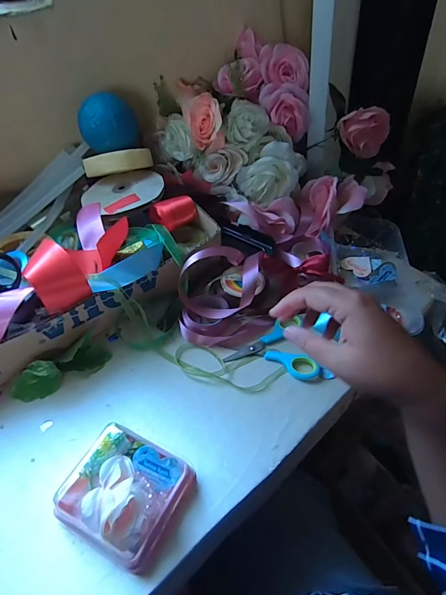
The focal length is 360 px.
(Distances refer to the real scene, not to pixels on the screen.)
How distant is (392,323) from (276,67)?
49.2cm

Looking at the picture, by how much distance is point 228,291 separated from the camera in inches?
18.45

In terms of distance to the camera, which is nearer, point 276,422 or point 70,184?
point 276,422

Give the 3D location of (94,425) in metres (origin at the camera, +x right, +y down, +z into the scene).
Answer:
(-0.132, 0.131, 0.366)

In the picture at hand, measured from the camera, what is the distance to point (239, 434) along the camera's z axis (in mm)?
364

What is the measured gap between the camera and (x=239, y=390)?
15.64 inches

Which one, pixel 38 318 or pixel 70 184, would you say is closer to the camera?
pixel 38 318

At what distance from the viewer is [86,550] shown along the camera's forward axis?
0.966 feet

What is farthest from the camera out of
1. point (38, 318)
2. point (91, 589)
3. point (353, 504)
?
point (353, 504)

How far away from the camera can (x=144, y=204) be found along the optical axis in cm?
48.6

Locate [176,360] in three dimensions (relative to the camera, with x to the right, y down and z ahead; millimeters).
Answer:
(-54, 73, 416)

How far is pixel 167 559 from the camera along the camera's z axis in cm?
29.4

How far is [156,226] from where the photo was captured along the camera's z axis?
0.448m

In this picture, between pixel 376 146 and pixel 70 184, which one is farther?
pixel 376 146

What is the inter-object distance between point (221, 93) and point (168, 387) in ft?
1.626

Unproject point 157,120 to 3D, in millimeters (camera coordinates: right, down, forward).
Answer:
(-112, -303, 612)

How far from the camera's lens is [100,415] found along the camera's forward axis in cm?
37.4

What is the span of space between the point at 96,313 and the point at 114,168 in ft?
0.716

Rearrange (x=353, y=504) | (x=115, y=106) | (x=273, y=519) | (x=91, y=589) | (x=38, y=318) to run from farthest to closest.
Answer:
1. (x=353, y=504)
2. (x=115, y=106)
3. (x=273, y=519)
4. (x=38, y=318)
5. (x=91, y=589)

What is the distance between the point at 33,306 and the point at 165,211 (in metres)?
0.200

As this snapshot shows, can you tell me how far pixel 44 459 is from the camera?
0.342 meters

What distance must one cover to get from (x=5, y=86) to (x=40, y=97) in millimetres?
41

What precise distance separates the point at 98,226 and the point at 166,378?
0.723 ft
